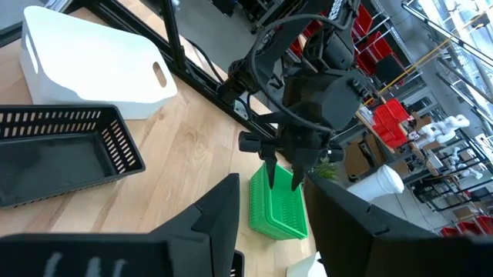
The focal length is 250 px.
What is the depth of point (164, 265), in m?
0.036
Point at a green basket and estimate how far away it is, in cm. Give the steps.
Position in the image: (281, 200)
Edge pixels: (278, 166), (278, 239)
Size in pixels = 239 - 166 = 73 px
Physical size ≈ 15.8 cm
Depth = focal length × physical size / size in pixels = 250 × 15.8 / 73 = 54.1 cm
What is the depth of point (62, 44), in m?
0.354
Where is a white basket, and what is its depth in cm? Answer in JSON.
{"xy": [91, 64], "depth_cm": 40.0}
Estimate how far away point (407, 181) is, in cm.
347.2
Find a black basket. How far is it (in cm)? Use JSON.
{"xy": [69, 151], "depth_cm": 33.1}
